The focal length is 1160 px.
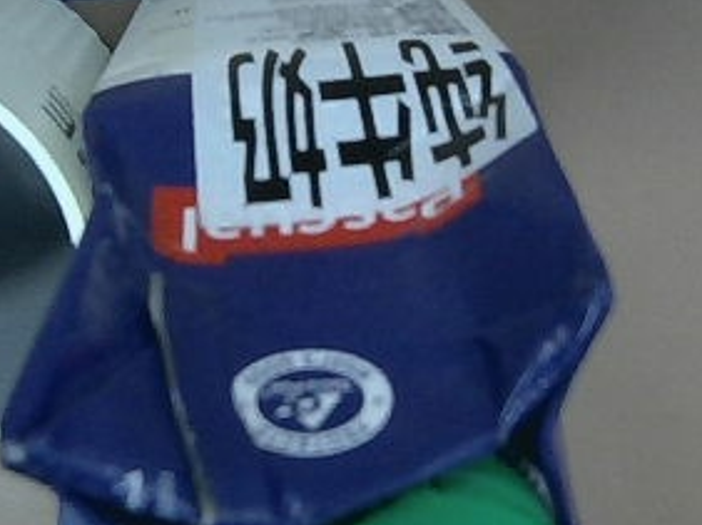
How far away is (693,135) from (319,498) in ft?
0.732

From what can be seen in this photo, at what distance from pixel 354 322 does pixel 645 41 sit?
0.191m

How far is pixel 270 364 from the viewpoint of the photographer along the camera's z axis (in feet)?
0.439

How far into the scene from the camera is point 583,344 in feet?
0.438

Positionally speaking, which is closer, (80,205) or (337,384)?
(337,384)

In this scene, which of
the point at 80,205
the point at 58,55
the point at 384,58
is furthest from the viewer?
the point at 58,55

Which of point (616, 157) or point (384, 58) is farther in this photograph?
point (616, 157)

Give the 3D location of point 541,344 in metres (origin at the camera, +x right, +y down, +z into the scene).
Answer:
(0.021, 0.009, 0.132)

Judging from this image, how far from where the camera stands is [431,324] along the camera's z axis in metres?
0.138

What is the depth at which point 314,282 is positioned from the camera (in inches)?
5.74

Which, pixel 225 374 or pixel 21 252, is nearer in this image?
pixel 225 374

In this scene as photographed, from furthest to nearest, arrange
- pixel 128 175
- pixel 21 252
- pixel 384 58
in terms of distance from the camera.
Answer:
pixel 21 252 → pixel 384 58 → pixel 128 175

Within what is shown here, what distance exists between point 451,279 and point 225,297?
0.092ft

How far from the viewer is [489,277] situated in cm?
14.4

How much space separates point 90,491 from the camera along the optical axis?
0.116 meters

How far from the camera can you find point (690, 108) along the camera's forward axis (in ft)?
1.017

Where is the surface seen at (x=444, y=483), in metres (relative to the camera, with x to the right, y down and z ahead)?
(0.010, 0.024, 0.126)

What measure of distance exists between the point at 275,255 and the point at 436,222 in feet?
0.072

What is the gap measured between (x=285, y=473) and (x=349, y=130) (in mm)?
64

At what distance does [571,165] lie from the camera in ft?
1.031

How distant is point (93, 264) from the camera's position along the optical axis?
0.142m

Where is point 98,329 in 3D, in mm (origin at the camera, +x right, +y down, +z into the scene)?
(-29, 8, 132)

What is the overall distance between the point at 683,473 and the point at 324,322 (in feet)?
0.809
